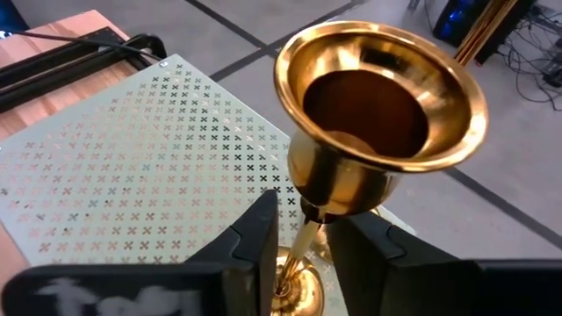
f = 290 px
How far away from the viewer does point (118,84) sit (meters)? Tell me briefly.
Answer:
Looks like 0.30 m.
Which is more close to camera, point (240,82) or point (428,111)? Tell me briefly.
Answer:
Pretty sure it's point (428,111).
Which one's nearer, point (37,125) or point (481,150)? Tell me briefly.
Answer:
Point (37,125) is closest.
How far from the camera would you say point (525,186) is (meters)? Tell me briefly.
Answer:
Looks like 1.49 m.
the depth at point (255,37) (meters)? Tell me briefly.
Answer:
The depth is 2.02 m.
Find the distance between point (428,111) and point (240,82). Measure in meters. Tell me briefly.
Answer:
Looks like 1.74 m.
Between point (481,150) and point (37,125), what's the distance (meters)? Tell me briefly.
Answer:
Roughly 1.92 m.
